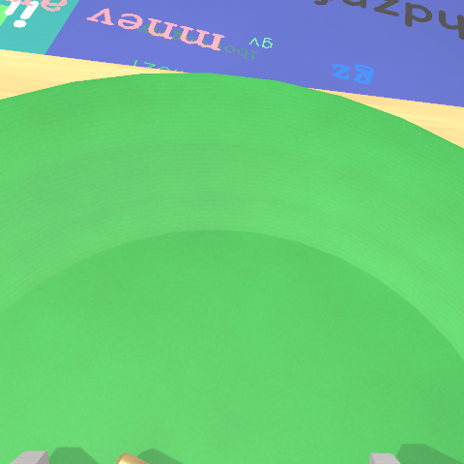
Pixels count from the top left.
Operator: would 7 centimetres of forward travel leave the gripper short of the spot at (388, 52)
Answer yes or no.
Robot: Yes.
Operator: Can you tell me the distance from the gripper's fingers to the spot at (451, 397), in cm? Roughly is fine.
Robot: 7 centimetres.
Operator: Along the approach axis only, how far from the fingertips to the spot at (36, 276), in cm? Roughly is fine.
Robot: 4 centimetres.
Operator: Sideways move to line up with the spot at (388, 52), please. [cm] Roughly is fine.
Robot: 7 centimetres right.
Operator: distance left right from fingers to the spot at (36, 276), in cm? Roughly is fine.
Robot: 5 centimetres left.
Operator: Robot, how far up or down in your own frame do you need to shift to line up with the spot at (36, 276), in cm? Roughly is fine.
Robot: 3 centimetres up.
